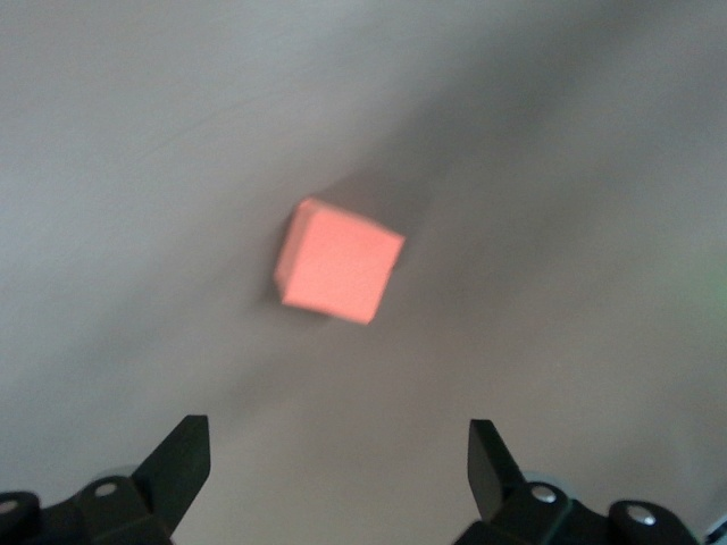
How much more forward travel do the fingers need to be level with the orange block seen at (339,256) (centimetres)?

Approx. 10.5 cm.

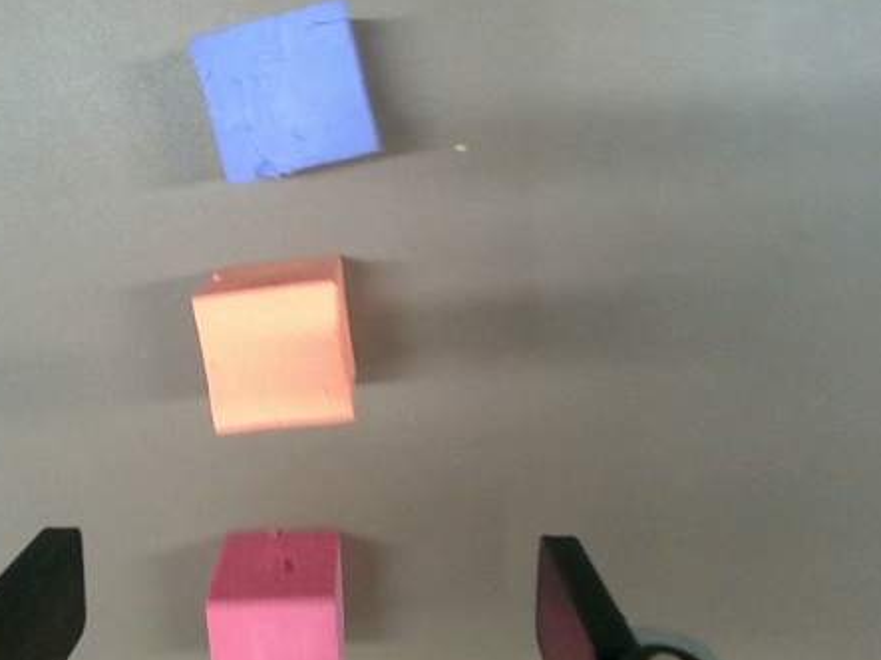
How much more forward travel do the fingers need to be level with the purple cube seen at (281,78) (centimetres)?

Approx. 14.5 cm.

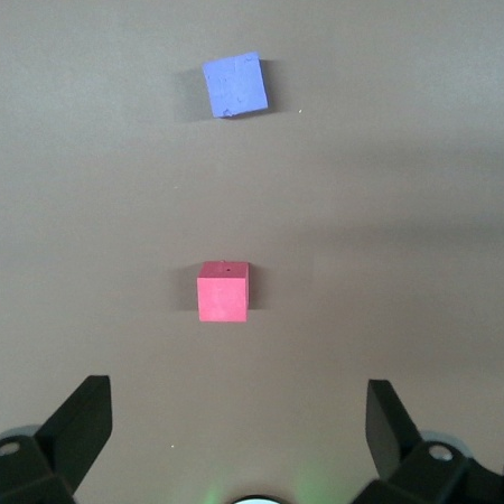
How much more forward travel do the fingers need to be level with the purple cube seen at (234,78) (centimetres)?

Approx. 32.5 cm.

